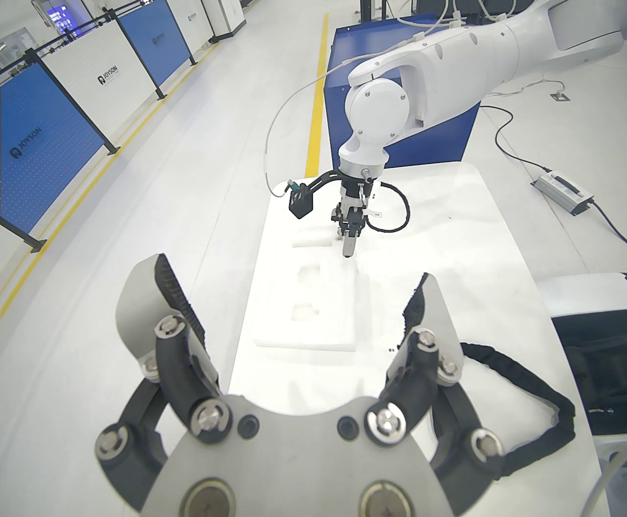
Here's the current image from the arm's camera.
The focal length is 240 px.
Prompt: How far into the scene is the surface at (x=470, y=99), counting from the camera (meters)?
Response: 0.303 meters

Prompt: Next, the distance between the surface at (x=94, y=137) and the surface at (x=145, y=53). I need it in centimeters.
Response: 171.4 centimeters

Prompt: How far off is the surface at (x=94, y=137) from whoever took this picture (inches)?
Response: 99.4 inches

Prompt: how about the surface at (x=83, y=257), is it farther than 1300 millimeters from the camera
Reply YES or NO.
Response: YES

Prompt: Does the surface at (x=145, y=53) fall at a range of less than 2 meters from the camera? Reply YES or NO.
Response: NO

